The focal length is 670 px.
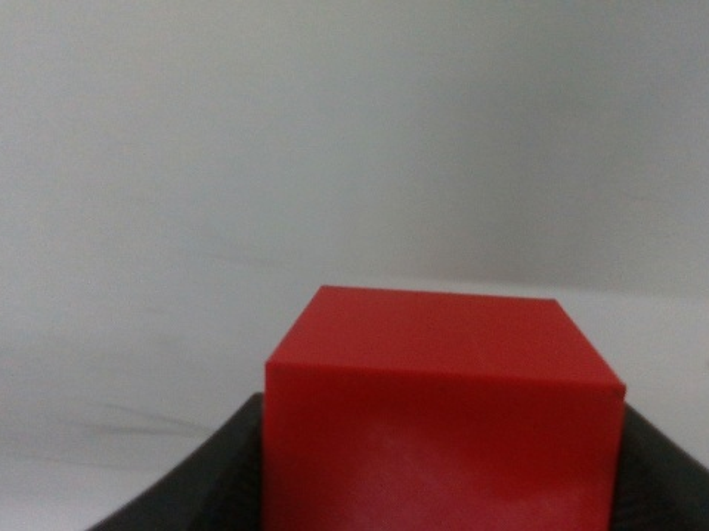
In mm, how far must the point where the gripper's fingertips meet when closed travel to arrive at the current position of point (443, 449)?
10

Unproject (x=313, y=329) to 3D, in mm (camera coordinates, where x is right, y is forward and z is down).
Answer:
(-8, 128, 12)

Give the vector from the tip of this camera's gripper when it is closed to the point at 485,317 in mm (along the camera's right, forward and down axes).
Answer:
(15, 25, -20)

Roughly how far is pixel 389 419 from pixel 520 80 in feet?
0.367

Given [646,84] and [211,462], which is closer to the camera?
[211,462]

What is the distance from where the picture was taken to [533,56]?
0.589 ft

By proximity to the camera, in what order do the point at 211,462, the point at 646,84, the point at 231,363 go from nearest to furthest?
1. the point at 211,462
2. the point at 646,84
3. the point at 231,363

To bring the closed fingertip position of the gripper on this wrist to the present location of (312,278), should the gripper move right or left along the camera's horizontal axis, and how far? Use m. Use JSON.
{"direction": "left", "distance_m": 0.025}

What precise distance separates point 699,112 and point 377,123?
0.290 feet

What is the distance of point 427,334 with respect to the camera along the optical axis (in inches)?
5.11

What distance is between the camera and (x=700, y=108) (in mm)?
179

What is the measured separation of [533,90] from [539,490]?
0.374 feet

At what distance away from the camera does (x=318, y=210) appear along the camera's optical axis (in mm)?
191

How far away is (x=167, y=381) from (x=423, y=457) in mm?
116

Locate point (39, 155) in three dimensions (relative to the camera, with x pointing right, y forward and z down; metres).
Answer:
(-0.088, 0.193, -0.031)

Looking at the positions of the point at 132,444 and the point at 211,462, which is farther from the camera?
the point at 132,444

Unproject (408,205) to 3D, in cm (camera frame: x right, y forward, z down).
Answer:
(1.5, 18.9, -1.7)

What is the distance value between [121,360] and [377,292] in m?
0.087

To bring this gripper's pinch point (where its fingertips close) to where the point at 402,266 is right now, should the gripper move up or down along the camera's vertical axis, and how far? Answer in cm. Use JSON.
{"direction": "up", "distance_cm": 3.1}

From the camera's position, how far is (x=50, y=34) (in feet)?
0.613

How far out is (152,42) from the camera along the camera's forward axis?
18.5 cm

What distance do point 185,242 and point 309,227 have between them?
0.036 m

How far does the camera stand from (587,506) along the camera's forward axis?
10.2 cm

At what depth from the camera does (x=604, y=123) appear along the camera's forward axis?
181mm

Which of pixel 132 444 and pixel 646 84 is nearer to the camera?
pixel 646 84

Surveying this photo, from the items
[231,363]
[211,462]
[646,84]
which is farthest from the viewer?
[231,363]

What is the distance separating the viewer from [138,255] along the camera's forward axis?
0.197 meters
